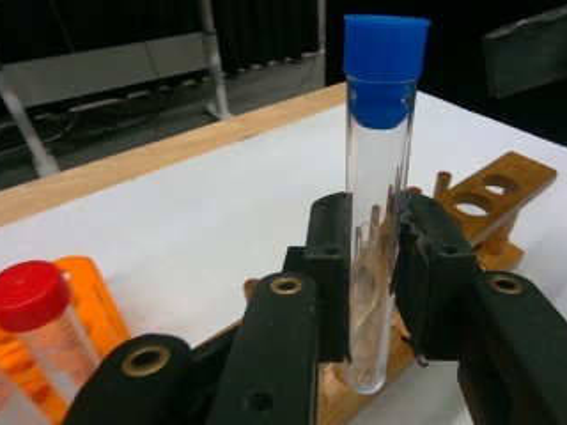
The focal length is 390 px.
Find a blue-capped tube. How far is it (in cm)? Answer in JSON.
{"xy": [385, 39], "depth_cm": 5.9}
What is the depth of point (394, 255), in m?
0.083
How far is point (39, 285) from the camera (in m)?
0.118
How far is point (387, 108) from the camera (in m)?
0.065
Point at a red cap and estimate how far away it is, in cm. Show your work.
Pixel: (27, 293)
Endpoints: (11, 268), (43, 325)
Apparent size = sqrt((43 - 11)^2 + (325 - 268)^2) = 65 px
Real size: about 2.1 cm
Distance = focal length * real size / apparent size = 390 * 2.1 / 65 = 12.6 cm
